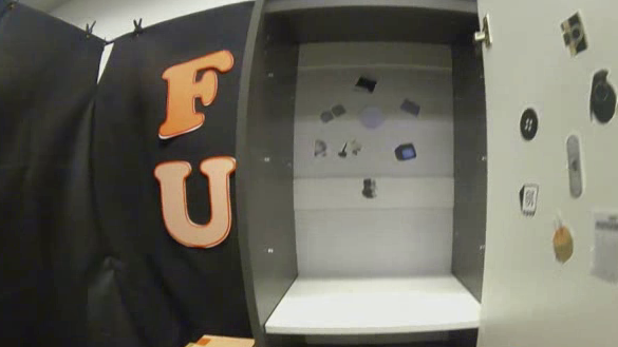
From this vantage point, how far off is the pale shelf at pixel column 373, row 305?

53.2 cm

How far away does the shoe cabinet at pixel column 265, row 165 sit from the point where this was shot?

55.4 cm

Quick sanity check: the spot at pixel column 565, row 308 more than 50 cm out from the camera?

no

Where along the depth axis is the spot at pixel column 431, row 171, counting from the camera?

70.6 cm

